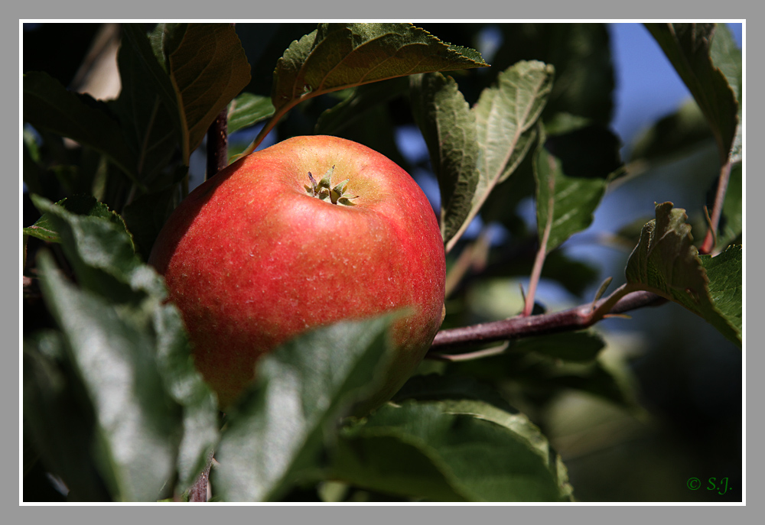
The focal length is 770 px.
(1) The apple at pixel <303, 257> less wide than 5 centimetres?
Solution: No.
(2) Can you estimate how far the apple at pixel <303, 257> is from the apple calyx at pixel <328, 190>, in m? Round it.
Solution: 0.03 metres.
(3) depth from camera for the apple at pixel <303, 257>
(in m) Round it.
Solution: 0.19 metres.
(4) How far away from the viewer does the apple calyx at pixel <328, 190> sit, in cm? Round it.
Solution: 21 centimetres.
